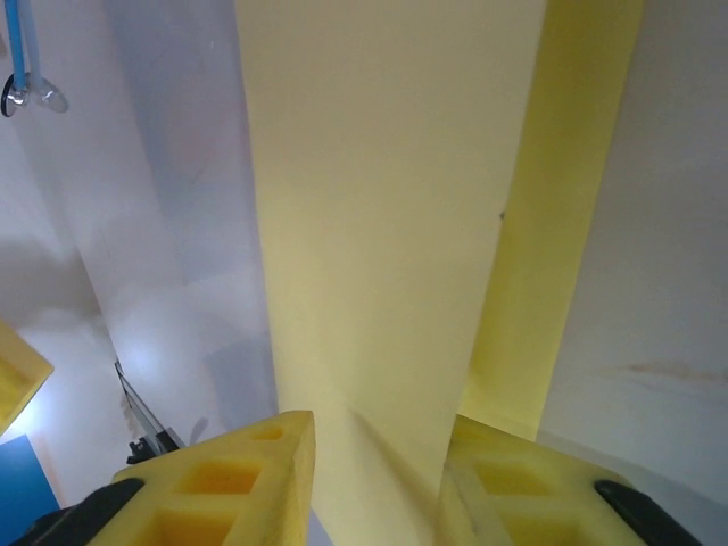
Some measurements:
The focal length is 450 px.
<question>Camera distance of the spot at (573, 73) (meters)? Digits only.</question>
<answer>0.061</answer>
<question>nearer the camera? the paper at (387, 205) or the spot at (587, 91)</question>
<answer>spot at (587, 91)</answer>
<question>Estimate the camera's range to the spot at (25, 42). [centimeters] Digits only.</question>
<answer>38.0</answer>
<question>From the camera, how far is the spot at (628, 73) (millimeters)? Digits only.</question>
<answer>56</answer>
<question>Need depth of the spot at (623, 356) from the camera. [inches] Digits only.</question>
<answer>2.7</answer>
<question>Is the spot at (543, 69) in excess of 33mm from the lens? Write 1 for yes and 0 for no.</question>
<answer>1</answer>
